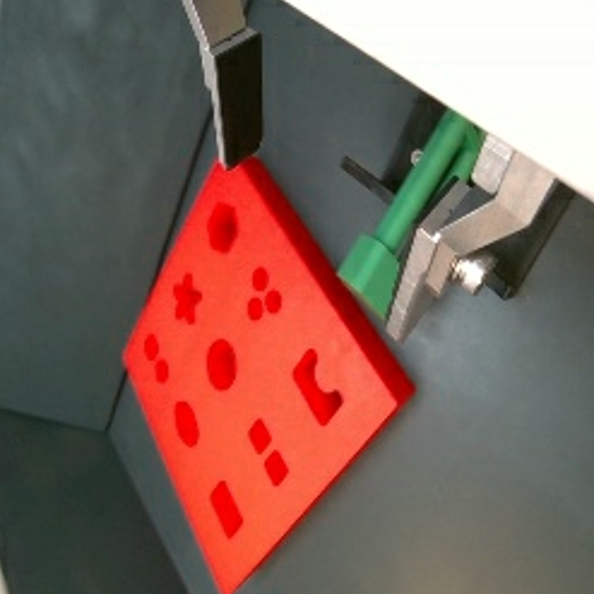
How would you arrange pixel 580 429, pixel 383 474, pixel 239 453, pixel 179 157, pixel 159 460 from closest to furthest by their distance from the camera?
pixel 580 429, pixel 383 474, pixel 239 453, pixel 179 157, pixel 159 460

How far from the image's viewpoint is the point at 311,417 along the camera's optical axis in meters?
0.298

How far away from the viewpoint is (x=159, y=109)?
0.405 meters

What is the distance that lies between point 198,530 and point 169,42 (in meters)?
0.373

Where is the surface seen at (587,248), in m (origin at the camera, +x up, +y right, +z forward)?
(0.023, 0.187, 0.244)

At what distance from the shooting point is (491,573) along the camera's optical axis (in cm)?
27.5

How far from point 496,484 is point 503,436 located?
2.7 centimetres

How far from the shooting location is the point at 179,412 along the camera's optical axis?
38.9 centimetres

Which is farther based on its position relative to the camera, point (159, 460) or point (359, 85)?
point (159, 460)

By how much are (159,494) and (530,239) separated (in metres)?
0.455

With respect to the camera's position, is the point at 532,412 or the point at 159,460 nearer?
the point at 532,412

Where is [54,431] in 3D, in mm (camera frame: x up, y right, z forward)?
(-139, -334, 505)

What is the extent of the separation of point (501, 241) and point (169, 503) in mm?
426

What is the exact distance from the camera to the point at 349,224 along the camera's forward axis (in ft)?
1.093

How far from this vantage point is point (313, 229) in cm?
35.3

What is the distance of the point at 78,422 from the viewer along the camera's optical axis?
0.519m

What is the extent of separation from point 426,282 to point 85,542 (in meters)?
0.489

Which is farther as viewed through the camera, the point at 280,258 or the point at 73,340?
the point at 73,340

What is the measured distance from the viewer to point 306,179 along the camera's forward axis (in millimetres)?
357

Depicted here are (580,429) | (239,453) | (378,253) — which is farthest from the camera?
(239,453)

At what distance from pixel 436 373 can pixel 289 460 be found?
128mm

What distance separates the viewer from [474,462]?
28.1 centimetres

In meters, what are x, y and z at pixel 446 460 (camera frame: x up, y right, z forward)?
(-0.095, 0.115, 0.292)
